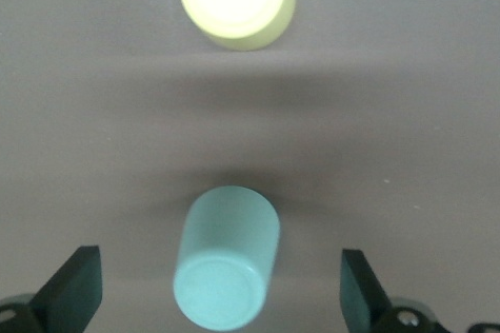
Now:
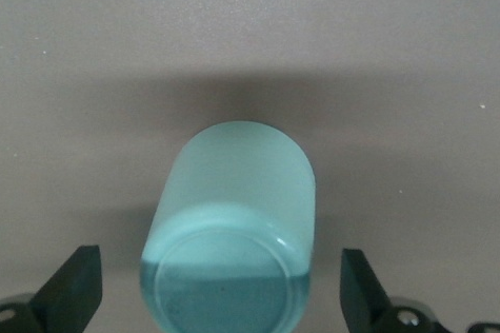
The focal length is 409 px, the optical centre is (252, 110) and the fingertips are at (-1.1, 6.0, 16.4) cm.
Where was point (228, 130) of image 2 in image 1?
[223, 193]
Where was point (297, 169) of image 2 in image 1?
[265, 220]
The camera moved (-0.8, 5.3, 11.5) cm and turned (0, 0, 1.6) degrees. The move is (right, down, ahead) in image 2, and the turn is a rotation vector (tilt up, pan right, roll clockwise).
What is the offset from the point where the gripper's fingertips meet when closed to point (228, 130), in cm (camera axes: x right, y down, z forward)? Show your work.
In image 1: (223, 193)
Lens distortion: small
Without the rotation = (223, 193) rotated by (0, 0, -1.6) degrees = (225, 194)
Disparity in y = 194 - 130 = 64 px
Pixels from centre = 194 - 110 = 84 px
Depth = (focal length × move down - pixels from centre × move ahead) / disparity = (409 × 5.3 - 84 × 11.5) / 64 = (2167.7 - 966) / 64 = 1201.7 / 64 = 18.8 cm
Right of the camera = (x - centre x) × depth / focal length = (228 - 252) × 18.8 / 409 = -1.1 cm
Down from the camera = (y - centre y) × depth / focal length = (130 - 110) × 18.8 / 409 = 0.9 cm
From the fingertips = (right, down, depth) - fingertips = (-1.1, 0.9, 18.8) - (-1.1, 6.0, 16.4) = (0.0, -5.1, 2.4) cm
Is that point where the fingertips would close? no
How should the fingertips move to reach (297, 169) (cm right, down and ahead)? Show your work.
In image 1: (265, 220)
Lens distortion: small
Without the rotation = (265, 220) rotated by (0, 0, -1.6) degrees = (268, 220)
Disparity in y = 220 - 169 = 51 px
Pixels from centre = 220 - 110 = 110 px
Depth = (focal length × move down - pixels from centre × move ahead) / disparity = (409 × 5.3 - 110 × 11.5) / 51 = (2167.7 - 1265) / 51 = 902.7 / 51 = 17.7 cm
Right of the camera = (x - centre x) × depth / focal length = (297 - 252) × 17.7 / 409 = 1.9 cm
Down from the camera = (y - centre y) × depth / focal length = (169 - 110) × 17.7 / 409 = 2.6 cm
From the fingertips = (right, down, depth) - fingertips = (1.9, 2.6, 17.7) - (-1.1, 6.0, 16.4) = (3.0, -3.4, 1.3) cm
Is that point where the fingertips would close? no
